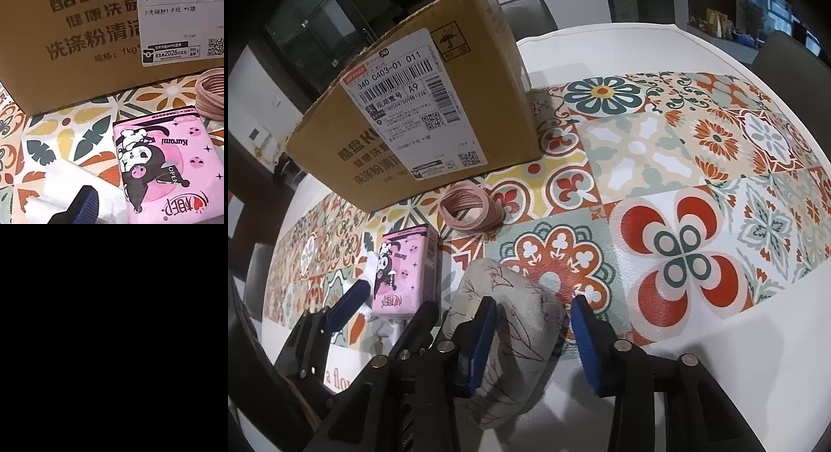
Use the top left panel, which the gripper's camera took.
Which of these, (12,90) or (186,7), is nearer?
(186,7)

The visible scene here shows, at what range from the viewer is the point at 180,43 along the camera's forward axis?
6.65 inches

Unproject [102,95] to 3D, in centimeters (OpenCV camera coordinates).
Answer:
(-0.8, -1.3, 20.8)

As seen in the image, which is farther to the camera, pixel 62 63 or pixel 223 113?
pixel 62 63

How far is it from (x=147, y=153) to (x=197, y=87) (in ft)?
0.207

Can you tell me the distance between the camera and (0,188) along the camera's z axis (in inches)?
6.82

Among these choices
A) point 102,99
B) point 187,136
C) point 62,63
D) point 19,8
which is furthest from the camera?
point 102,99

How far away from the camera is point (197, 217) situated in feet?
0.298

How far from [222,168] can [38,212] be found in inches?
3.76

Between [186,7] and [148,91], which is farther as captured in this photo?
[148,91]

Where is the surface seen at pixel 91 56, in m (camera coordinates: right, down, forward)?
(-0.016, -0.039, 0.174)

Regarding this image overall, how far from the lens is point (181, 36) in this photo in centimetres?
16.4

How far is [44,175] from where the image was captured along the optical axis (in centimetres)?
16.8

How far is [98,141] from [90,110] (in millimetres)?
34

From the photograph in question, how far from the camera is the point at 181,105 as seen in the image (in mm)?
174

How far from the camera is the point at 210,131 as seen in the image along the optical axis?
0.494 ft

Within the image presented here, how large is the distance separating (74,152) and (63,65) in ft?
0.207

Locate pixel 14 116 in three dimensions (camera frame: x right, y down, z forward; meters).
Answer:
(-0.097, 0.004, 0.230)

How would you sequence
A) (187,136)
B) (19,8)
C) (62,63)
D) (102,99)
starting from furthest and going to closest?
(102,99) > (62,63) > (19,8) > (187,136)

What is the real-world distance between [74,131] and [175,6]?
0.117 m

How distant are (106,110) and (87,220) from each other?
0.105 metres

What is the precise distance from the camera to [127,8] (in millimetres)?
149

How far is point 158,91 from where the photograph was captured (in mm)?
191
